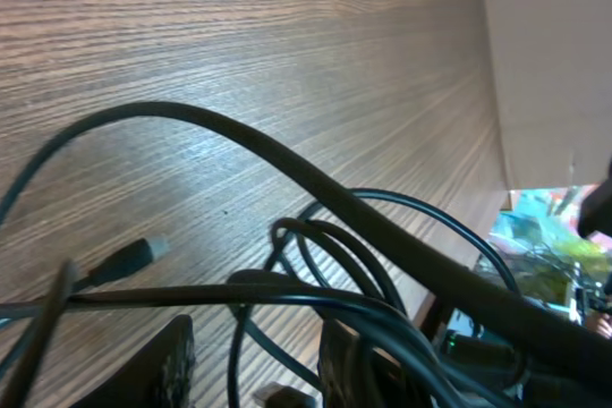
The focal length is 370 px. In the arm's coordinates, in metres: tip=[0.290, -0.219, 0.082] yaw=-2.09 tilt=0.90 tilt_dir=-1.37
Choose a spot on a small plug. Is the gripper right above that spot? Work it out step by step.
Small plug: pixel (130, 263)
Spot straight below the gripper: (108, 290)
Error right in the image ≈ 0.010 m
Error up in the image ≈ 0.011 m
Image right, in the arm's axes = (cos(yaw), sin(yaw)) = (cos(-2.09), sin(-2.09)) = (-0.496, -0.868)
Image up, in the arm's axes = (-sin(yaw), cos(yaw)) = (0.868, -0.496)
Move = error right · image right + error up · image up = 0.010 · (-0.496, -0.868) + 0.011 · (0.868, -0.496) = (0.005, -0.014) m
Target = tip + move = (0.290, -0.219) + (0.005, -0.014) = (0.295, -0.233) m
Length of the move = √(0.005² + (-0.014)²) = 0.015 m
Lined up (within 0.02 m)? 0.015 < 0.02, so yes
